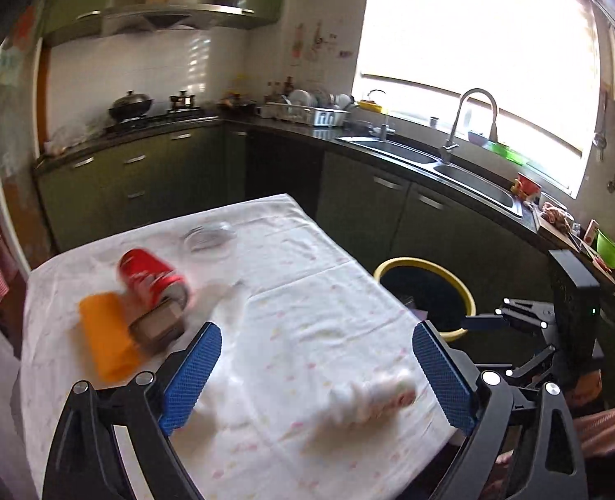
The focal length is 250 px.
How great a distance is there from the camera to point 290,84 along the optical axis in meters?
1.561

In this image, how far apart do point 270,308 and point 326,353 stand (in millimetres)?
100

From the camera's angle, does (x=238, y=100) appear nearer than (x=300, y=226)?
No

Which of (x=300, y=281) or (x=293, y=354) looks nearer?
(x=293, y=354)

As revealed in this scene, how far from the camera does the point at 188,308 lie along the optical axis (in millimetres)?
306

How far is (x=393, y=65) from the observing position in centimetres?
117.1

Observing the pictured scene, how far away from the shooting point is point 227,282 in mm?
368

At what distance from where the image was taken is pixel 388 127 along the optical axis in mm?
1249

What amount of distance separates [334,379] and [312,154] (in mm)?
981

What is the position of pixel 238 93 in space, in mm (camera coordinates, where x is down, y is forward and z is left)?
(-1287, 1741, 574)

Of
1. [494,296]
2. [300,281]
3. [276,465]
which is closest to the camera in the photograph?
[276,465]

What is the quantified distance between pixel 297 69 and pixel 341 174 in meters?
1.185

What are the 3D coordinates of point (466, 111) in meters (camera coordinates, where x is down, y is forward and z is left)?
(-0.764, 1.026, -0.854)

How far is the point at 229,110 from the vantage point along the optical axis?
62.32 inches

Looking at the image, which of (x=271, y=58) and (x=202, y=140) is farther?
(x=271, y=58)

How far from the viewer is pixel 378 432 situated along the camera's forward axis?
0.680ft

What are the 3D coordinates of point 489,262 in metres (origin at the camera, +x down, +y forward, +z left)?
(0.037, 0.675, -0.595)

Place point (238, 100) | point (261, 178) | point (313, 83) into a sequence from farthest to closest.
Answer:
point (238, 100), point (313, 83), point (261, 178)

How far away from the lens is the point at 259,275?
0.390 meters

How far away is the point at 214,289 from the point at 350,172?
2.536 feet

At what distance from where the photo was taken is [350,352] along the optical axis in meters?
0.293

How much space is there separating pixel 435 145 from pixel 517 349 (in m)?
1.071

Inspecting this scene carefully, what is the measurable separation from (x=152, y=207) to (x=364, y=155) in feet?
4.251
